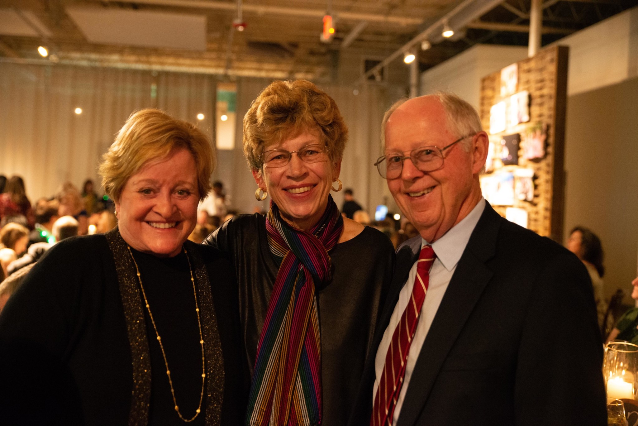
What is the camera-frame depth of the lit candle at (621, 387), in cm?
207.4
